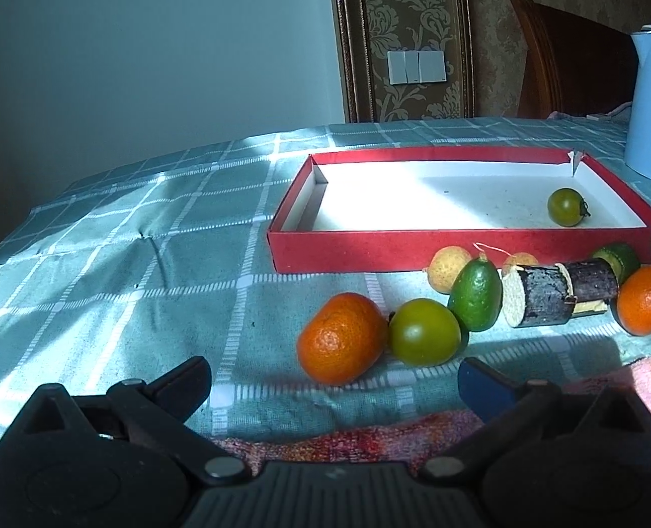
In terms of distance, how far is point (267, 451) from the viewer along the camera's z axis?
0.441 feet

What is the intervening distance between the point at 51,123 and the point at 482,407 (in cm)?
103.1

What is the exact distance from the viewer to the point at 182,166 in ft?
1.927

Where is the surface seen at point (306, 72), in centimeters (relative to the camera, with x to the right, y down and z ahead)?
(-4.8, -46.6, 83.1)

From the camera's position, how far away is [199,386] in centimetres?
12.1

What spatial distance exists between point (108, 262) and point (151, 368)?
0.174 metres

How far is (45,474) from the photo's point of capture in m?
0.045

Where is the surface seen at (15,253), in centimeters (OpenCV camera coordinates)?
(-42.6, -1.6, 38.4)

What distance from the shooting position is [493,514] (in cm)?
4.4

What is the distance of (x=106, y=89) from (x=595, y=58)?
5.283 feet

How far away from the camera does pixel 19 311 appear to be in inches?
10.51

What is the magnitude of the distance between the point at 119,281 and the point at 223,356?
150 mm

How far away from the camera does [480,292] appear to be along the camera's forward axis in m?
0.189

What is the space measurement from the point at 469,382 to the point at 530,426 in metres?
0.050

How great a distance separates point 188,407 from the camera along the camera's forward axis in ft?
0.368

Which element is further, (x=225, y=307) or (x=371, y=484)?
(x=225, y=307)

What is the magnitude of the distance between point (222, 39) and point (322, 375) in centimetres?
85.5

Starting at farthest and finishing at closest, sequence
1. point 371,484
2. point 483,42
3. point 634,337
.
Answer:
point 483,42, point 634,337, point 371,484

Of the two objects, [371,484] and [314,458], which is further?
[314,458]

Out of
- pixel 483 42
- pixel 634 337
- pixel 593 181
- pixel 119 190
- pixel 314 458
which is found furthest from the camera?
pixel 483 42

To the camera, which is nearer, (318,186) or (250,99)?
(318,186)

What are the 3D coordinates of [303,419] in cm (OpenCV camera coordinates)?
(-1.0, 7.1, 16.1)

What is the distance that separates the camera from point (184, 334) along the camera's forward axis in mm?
222
